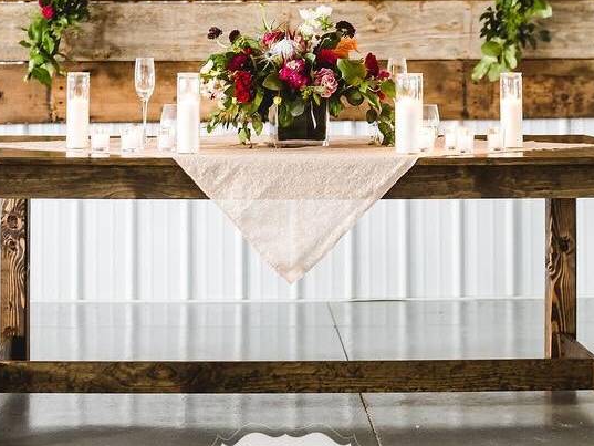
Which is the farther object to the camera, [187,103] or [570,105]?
[570,105]

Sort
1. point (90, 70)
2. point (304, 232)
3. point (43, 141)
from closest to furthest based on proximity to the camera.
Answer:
point (304, 232), point (43, 141), point (90, 70)

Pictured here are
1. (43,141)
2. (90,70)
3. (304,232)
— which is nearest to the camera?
(304,232)

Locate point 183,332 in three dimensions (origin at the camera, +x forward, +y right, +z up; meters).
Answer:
(4.52, -0.45, -0.43)

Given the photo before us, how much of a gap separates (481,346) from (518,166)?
1.48 metres

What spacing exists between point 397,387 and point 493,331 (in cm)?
152

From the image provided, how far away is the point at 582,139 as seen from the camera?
11.8 feet

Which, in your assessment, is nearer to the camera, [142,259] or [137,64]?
[137,64]

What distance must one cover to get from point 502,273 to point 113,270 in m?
1.75

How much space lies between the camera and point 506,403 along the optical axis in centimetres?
338

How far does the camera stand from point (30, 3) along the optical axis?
16.3ft

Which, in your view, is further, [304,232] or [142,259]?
[142,259]

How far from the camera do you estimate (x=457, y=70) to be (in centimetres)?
508

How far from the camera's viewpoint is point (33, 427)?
312 centimetres

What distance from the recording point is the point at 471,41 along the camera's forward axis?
5066 mm

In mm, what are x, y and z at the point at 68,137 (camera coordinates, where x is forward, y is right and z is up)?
(3194, -633, 236)

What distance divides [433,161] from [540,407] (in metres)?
0.93

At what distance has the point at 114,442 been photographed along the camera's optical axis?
3.00 metres

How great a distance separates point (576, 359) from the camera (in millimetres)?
3136

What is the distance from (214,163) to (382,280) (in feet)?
8.14

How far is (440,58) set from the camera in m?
5.07

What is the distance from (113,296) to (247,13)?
1379 millimetres

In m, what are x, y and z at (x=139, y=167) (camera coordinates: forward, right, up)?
(2.82, -0.38, 0.14)
